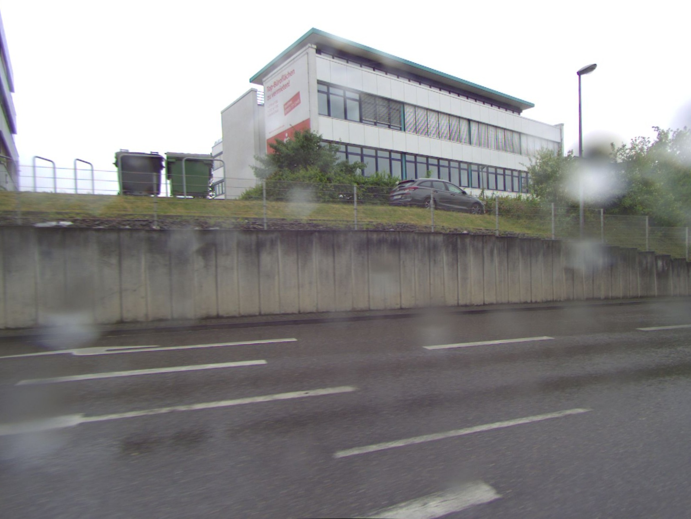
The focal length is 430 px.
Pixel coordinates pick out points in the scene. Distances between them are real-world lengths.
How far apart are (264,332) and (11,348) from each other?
5.00 metres

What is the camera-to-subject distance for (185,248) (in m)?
9.79

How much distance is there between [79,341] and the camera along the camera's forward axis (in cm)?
883

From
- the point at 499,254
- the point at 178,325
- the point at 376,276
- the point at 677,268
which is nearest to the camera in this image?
the point at 178,325

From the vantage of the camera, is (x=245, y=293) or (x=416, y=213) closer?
(x=245, y=293)

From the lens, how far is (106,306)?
913cm

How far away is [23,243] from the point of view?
337 inches

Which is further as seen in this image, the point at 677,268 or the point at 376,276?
the point at 677,268

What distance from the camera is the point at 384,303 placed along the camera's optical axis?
1185 centimetres

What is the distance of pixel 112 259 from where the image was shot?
9.18 meters

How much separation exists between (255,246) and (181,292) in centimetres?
198

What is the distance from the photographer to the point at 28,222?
28.3 ft

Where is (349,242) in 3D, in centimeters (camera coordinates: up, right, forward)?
(43, 11, 1147)

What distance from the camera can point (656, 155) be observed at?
23.0 m

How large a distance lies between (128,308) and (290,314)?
3.65 m

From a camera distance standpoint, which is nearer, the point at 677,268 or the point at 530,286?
the point at 530,286

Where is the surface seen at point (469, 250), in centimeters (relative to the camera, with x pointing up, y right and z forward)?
(26, 383, 1309)

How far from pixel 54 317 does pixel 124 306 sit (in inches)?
50.4

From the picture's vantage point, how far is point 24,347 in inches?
337

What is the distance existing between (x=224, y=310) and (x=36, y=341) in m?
3.65

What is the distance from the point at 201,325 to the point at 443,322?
22.8ft

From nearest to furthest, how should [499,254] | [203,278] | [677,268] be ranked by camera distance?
[203,278], [499,254], [677,268]

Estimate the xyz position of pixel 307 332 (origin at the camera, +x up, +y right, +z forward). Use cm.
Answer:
(-179, -98, 1090)
